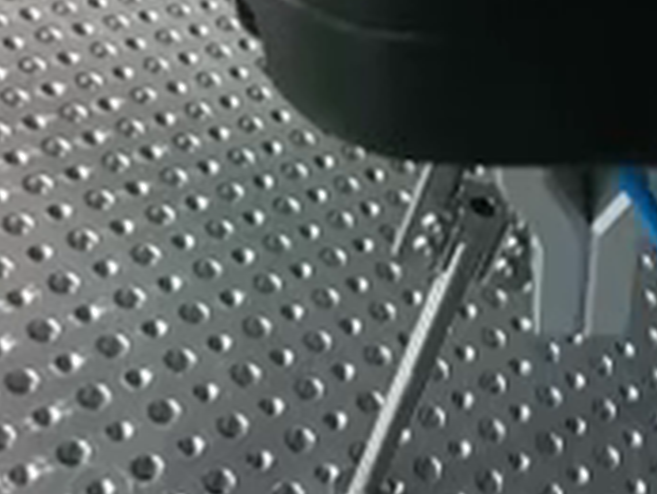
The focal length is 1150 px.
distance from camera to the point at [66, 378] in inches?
13.8 inches.
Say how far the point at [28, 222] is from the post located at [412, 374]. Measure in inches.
6.3 inches.
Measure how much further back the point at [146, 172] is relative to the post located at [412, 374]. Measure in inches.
5.0 inches.
